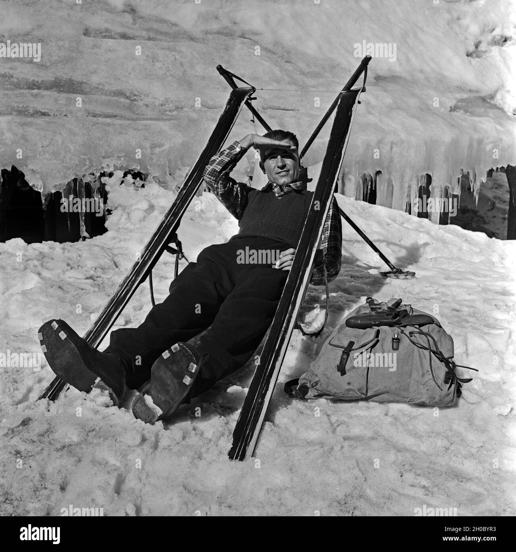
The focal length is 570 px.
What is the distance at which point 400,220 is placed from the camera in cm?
564

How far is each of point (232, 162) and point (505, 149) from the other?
470 cm

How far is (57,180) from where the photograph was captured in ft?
15.6

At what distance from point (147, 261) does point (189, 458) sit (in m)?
1.17

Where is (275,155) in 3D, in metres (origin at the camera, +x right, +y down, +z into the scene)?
(0.09, -0.65, 3.05)

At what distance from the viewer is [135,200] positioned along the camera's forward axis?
496 cm

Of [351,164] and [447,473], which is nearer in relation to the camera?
[447,473]

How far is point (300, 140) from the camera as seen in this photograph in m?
5.55

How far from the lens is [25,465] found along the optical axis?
5.93ft

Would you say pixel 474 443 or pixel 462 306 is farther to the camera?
pixel 462 306

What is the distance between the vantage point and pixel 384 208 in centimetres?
584

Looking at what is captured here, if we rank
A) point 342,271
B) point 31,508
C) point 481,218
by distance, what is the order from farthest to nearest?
point 481,218 → point 342,271 → point 31,508

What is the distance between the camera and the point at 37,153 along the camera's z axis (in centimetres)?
468

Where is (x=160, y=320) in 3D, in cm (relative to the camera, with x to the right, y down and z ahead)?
(-41, 19, 239)

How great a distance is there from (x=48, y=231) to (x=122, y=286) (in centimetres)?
336

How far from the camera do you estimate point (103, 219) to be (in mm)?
5645

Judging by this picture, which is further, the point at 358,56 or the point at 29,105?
the point at 358,56

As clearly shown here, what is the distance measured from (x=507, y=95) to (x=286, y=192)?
5431 millimetres

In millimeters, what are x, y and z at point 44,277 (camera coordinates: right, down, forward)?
(-1376, 9, 3670)

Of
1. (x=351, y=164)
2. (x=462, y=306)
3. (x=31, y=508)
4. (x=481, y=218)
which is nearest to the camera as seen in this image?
(x=31, y=508)

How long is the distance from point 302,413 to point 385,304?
2.33 feet

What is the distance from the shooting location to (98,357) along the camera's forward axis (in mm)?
2084

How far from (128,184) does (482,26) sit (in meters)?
5.31
